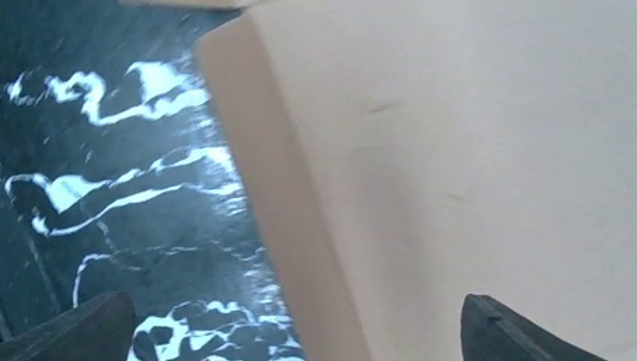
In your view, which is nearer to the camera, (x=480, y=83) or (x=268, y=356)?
(x=480, y=83)

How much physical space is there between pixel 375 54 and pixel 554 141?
3.10 inches

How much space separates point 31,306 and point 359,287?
0.487 feet

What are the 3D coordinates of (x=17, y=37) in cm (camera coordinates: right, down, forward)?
(-12.1, -5.7, 25.1)

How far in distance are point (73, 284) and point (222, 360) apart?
73mm

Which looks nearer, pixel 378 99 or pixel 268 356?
pixel 378 99

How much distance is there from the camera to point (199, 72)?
24.8 cm

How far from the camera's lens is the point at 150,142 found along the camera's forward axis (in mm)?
253

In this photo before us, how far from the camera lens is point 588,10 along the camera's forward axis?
0.768ft

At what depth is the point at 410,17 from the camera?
23.8cm

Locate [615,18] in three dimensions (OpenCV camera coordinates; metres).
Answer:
(0.112, -0.061, 0.234)

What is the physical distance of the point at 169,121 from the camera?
252 millimetres

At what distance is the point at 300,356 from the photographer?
0.862ft

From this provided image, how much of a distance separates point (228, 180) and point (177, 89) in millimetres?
42

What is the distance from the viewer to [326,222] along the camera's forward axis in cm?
25.3

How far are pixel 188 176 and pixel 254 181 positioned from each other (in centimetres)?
2.8

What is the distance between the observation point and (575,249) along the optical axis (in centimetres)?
24.7

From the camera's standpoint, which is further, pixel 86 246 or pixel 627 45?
pixel 86 246

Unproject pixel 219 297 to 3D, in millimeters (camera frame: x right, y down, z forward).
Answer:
(-43, 51, 261)

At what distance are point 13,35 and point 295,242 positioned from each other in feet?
0.463

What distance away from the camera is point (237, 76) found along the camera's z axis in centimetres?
24.5
